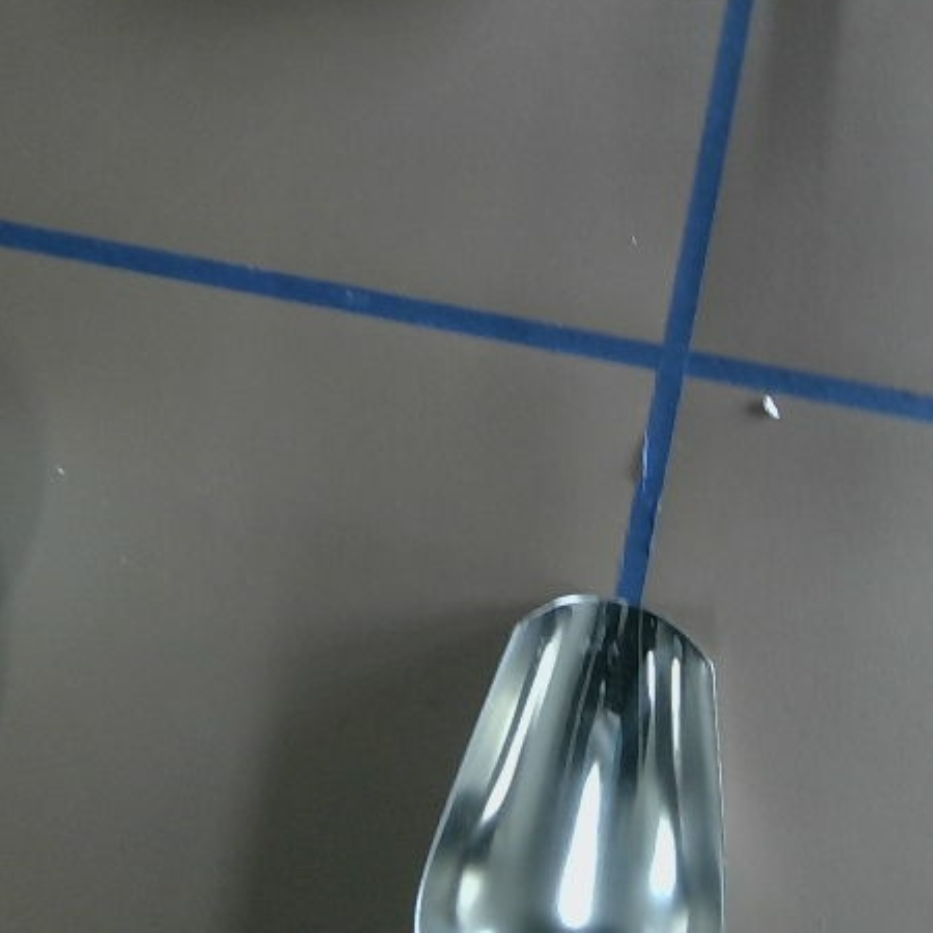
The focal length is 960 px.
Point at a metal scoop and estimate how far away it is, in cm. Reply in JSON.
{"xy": [598, 689], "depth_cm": 32.9}
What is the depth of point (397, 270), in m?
0.359
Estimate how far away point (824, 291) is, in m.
0.356
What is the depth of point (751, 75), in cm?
36.3
